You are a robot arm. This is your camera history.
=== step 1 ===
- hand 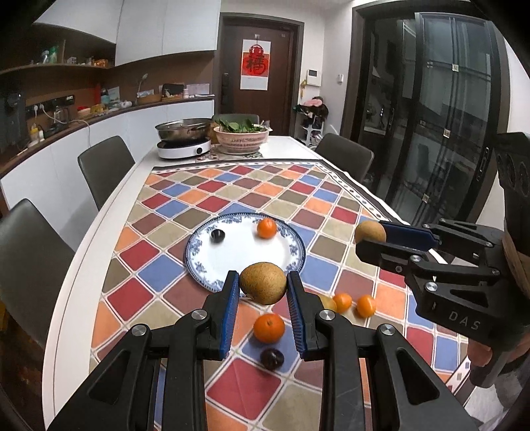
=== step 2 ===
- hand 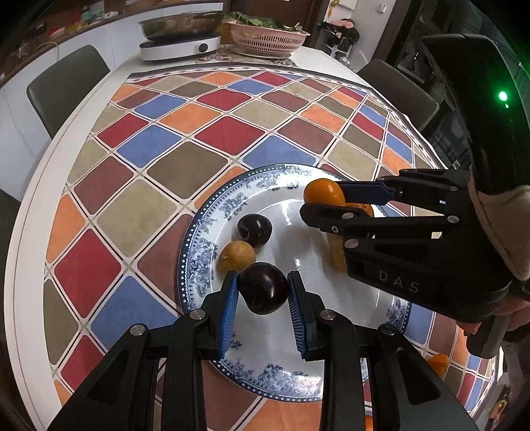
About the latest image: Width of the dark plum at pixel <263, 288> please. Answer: I'd estimate 1.0 in.
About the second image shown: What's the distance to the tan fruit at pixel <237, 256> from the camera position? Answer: 5.5 in or so.
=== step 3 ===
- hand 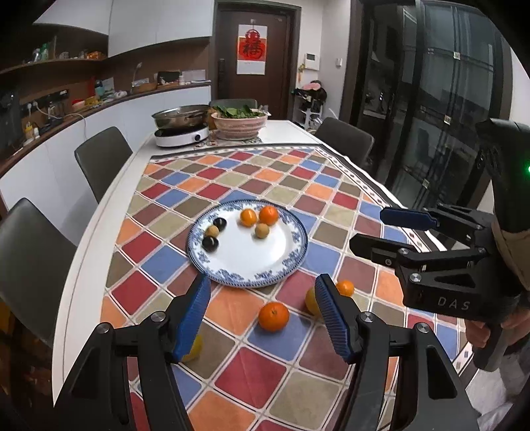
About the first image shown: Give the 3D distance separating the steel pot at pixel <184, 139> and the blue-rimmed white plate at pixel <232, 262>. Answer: Close to 24.7 in.
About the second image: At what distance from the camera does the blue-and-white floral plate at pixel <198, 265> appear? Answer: Looks like 5.7 in.
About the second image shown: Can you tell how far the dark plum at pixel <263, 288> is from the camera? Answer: Its depth is about 4.1 in.
